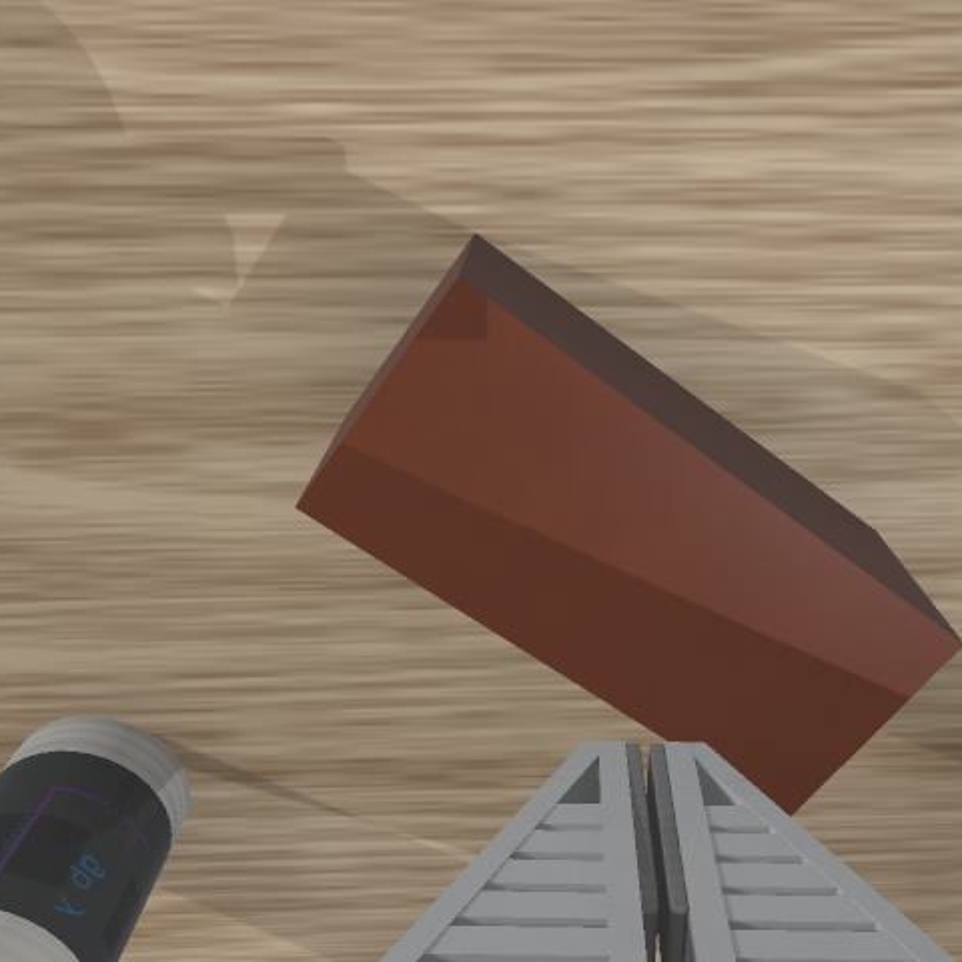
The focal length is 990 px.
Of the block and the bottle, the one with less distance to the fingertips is the block.
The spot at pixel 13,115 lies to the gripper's left.
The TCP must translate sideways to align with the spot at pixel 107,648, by 0.13 metres left.
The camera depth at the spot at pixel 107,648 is 0.26 metres.
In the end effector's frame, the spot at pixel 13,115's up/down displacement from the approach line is 0.07 metres up.
